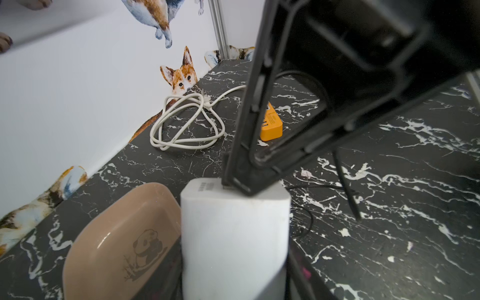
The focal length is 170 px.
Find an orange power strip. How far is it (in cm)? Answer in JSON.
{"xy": [272, 126], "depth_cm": 35.6}
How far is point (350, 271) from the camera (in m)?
0.210
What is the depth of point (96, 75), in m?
0.404
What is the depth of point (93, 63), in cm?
39.5
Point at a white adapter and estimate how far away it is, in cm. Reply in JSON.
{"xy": [234, 226], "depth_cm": 7.0}
